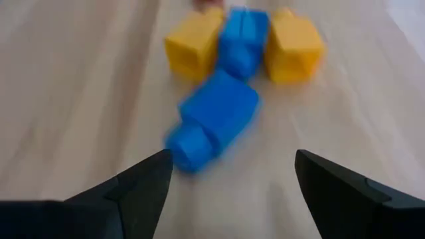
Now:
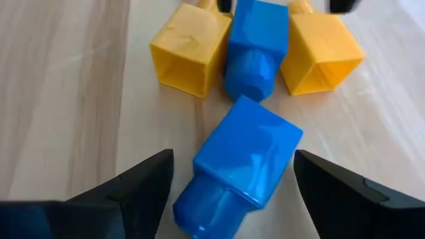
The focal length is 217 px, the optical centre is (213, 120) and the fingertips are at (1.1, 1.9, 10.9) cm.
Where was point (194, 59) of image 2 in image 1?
[193, 47]
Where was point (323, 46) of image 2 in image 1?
[291, 41]
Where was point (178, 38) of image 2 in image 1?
[186, 36]
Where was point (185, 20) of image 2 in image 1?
[190, 22]
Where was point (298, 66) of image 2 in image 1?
[275, 57]
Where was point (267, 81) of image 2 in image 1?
[246, 66]
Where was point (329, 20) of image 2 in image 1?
[300, 22]
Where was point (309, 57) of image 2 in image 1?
[280, 49]
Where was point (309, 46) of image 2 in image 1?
[280, 40]
